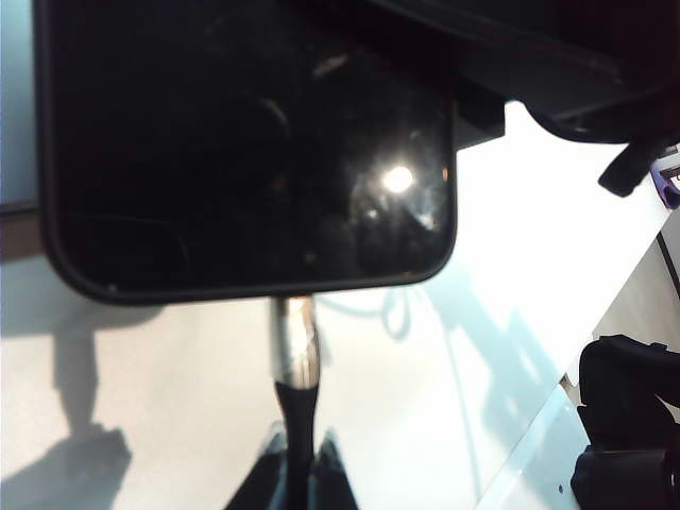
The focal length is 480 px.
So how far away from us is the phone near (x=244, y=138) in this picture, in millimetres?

88 millimetres

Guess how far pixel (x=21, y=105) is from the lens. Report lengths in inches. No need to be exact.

5 inches

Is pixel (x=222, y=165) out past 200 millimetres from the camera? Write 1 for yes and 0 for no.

0

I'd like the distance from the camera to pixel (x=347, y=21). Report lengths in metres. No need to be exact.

0.10 metres

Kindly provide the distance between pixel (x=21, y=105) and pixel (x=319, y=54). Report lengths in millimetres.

93 millimetres

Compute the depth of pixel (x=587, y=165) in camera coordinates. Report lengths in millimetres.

612 millimetres

